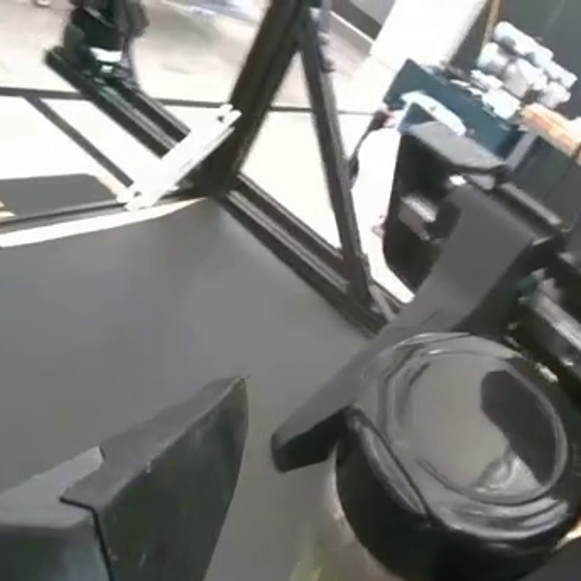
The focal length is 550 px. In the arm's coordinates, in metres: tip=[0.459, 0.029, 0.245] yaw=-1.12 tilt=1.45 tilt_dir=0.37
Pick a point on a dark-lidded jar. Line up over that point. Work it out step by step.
Dark-lidded jar: at (463, 463)
Going straight down, the gripper lands at: (424, 398)
Offset right in the image ≈ 0.002 m
Offset up in the image ≈ -0.021 m
Image right, in the arm's axes = (cos(yaw), sin(yaw)) = (cos(-1.12), sin(-1.12)) = (0.436, -0.900)
Image up, in the arm's axes = (-sin(yaw), cos(yaw)) = (0.900, 0.436)
Move = offset right · image right + offset up · image up = 0.002 · (0.436, -0.900) + (-0.021) · (0.900, 0.436) = (-0.018, -0.011) m
Goal = tip + move = (0.459, 0.029) + (-0.018, -0.011) = (0.441, 0.018) m
Distance to move = √((-0.018)² + (-0.011)²) = 0.021 m
Lined up already (within 0.02 m)? 0.021 ≥ 0.02, so no
